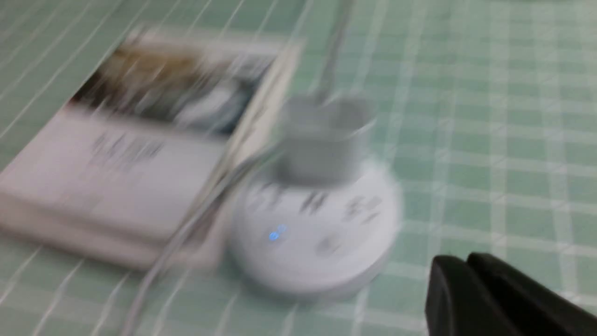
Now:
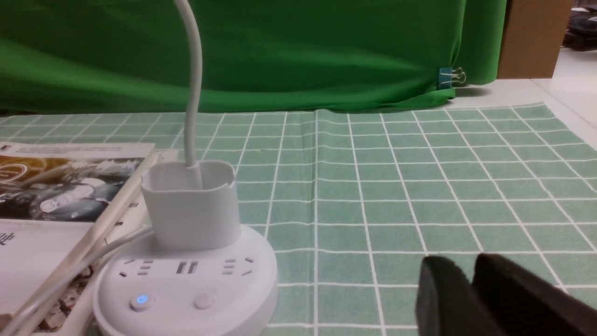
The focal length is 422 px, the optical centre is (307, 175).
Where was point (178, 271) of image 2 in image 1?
[307, 205]
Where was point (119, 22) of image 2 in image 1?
out of view
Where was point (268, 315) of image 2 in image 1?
[387, 257]
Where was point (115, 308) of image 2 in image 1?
[254, 234]
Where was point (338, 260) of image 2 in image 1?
[464, 204]
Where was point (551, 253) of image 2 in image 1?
out of view
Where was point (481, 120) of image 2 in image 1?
out of view
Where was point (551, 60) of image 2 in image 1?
out of view
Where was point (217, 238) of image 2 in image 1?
[345, 176]
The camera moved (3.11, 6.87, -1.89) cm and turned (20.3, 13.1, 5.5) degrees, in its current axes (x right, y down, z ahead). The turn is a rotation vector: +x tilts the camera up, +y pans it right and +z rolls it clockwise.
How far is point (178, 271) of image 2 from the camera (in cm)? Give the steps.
In image 1: (307, 205)
Lens distortion: small
With the camera's turn undone = (307, 205) rotated by (-20.3, -13.1, -5.5) degrees = (214, 375)
Parallax in y = 375 - 271 = 104 px
Pixels from centre = 375 - 175 = 200 px
Depth = (focal length · move down - pixels from centre · move ahead) / parallax = (422 · 6.87 - 200 · (-1.89)) / 104 = (2899.14 - (-378)) / 104 = 3277.14 / 104 = 31.5 cm
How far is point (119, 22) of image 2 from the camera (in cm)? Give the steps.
In image 1: out of view, so can't triangulate
Estimated depth ≈ 63.4 cm
